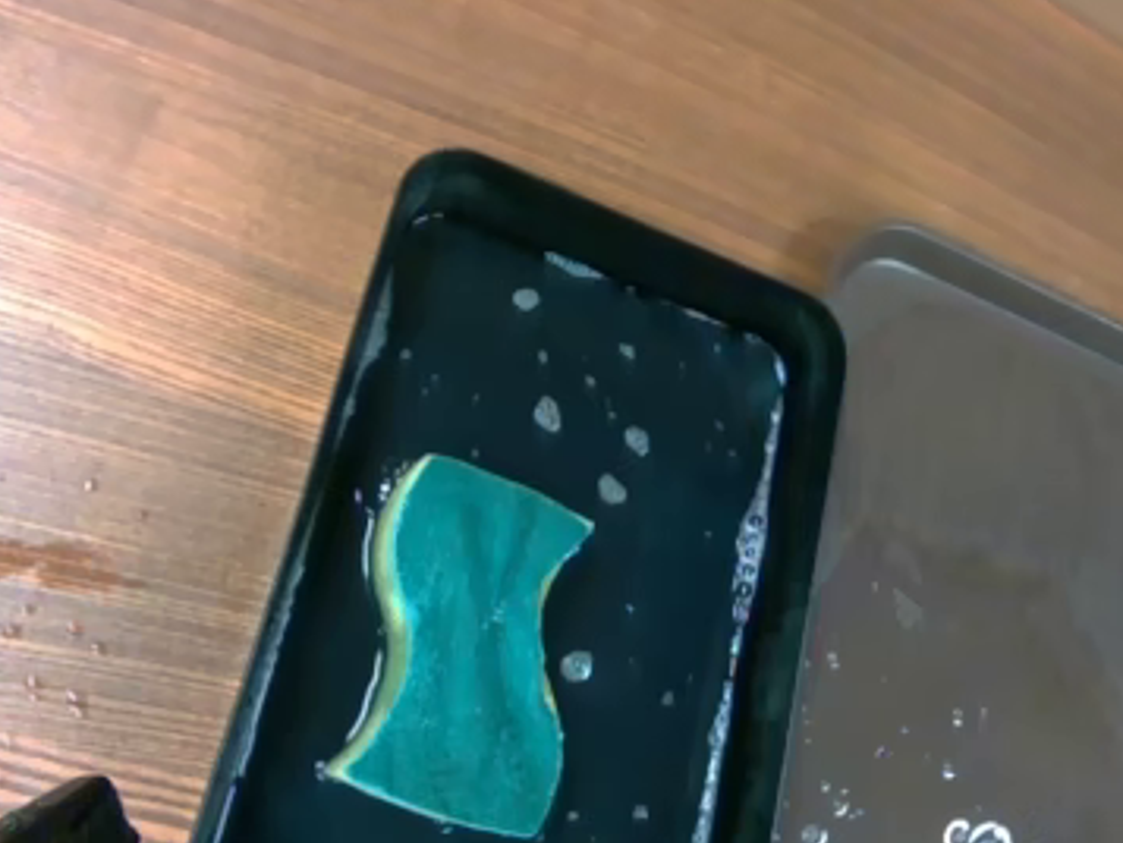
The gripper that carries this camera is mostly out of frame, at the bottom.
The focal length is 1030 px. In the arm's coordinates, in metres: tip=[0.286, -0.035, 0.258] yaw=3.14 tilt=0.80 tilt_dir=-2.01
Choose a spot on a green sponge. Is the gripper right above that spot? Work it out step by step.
Green sponge: at (451, 753)
Where the gripper would land: (318, 756)
Gap right in the image: about 0.038 m
Gap up in the image: about 0.002 m
Image right, in the arm's axes = (cos(yaw), sin(yaw)) = (cos(3.14), sin(3.14)) = (-1.000, 0.002)
Image up, in the arm's axes = (-sin(yaw), cos(yaw)) = (-0.002, -1.000)
Move = gap right * image right + gap up * image up = 0.038 * (-1.000, 0.002) + 0.002 * (-0.002, -1.000) = (-0.038, -0.002) m
New position = tip + move = (0.286, -0.035) + (-0.038, -0.002) = (0.248, -0.037) m
Length of the move = sqrt((-0.038)^2 + (-0.002)^2) = 0.038 m
Lined up (within 0.02 m)? 0.038 >= 0.02, so no
